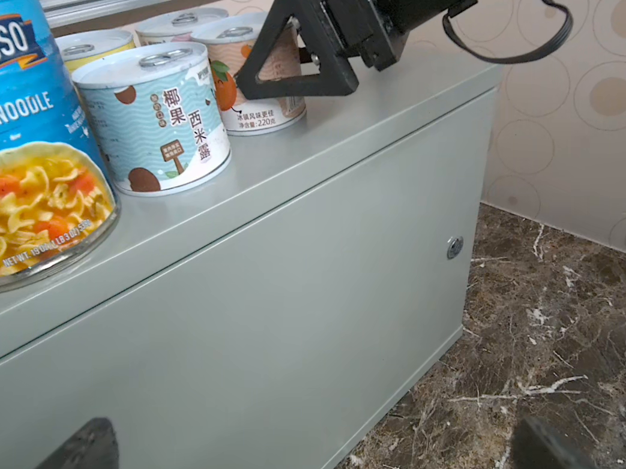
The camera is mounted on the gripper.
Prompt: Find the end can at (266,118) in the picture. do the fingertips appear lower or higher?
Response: lower

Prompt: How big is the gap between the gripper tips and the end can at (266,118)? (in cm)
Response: about 21.3 cm

